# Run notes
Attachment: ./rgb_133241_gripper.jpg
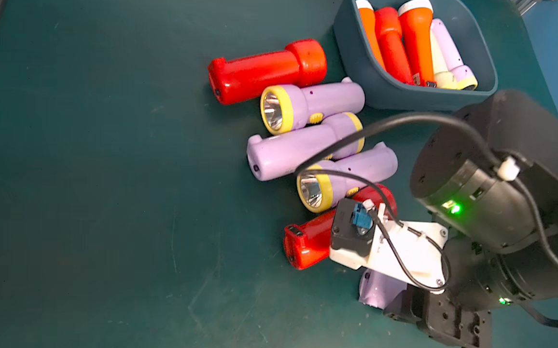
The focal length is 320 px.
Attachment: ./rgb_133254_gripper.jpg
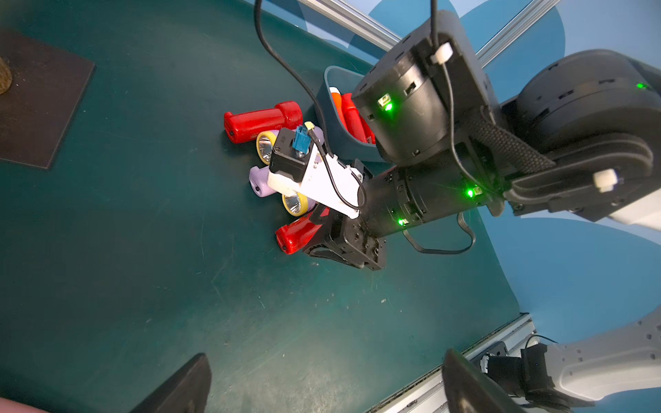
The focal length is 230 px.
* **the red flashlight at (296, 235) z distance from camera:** 30 cm
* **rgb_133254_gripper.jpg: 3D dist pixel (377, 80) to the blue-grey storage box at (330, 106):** 29 cm
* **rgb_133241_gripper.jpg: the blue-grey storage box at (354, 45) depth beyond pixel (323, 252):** 9 cm
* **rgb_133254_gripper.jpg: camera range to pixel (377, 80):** 14 cm
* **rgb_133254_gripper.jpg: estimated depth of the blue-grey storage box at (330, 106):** 40 cm
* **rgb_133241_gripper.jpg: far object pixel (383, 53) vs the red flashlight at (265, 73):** pixel (383, 53)
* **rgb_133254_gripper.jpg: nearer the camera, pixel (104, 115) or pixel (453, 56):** pixel (453, 56)
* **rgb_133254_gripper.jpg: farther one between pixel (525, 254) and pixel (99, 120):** pixel (525, 254)
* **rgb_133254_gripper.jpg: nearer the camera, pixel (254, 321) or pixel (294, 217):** pixel (254, 321)
